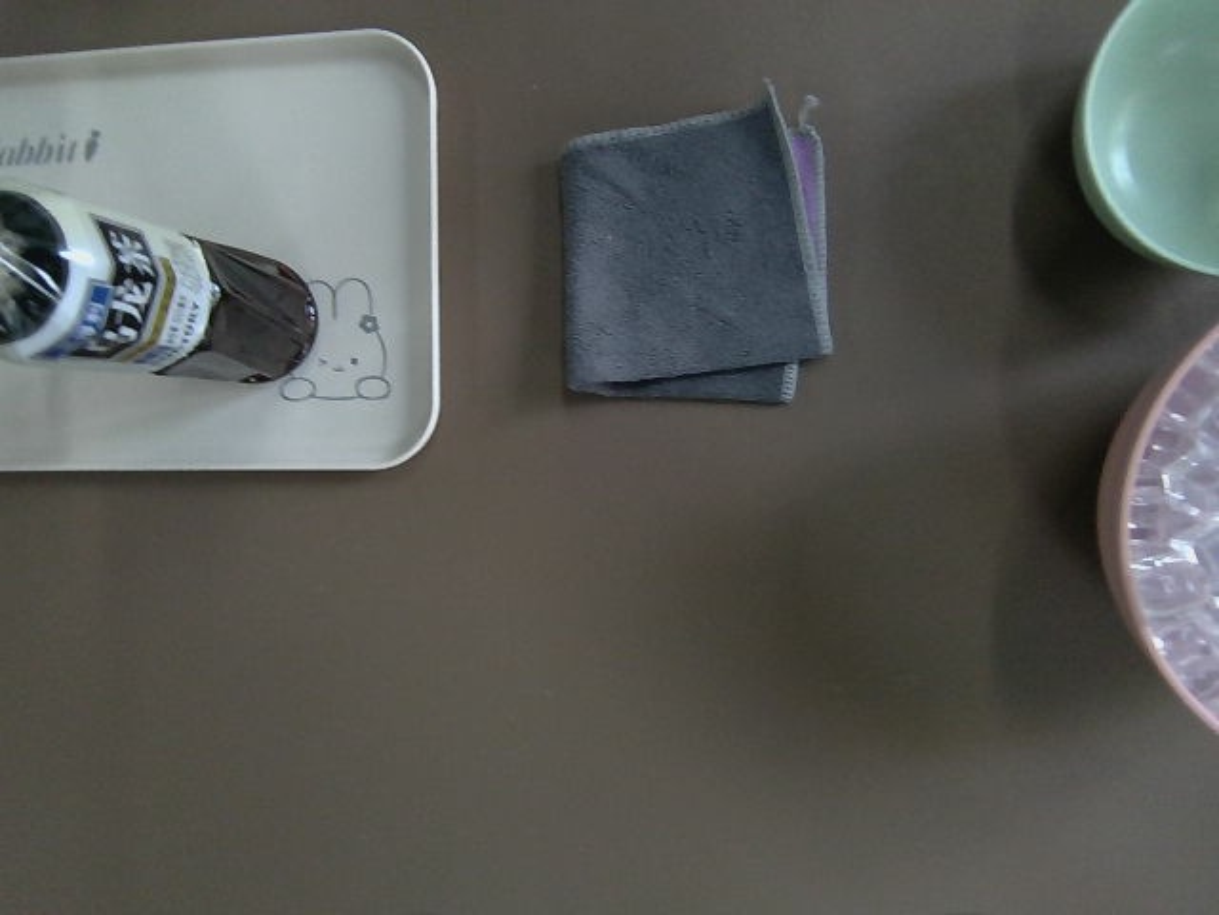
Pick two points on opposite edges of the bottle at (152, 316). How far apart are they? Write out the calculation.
True span ≈ 5.7 cm
Opposite edges: (147, 371), (161, 227)
Span in pixels = √((161 − 147)² + (371 − 227)²) = 145 px
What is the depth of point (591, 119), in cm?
43.6
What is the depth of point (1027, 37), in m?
0.41
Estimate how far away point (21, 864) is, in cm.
49.8
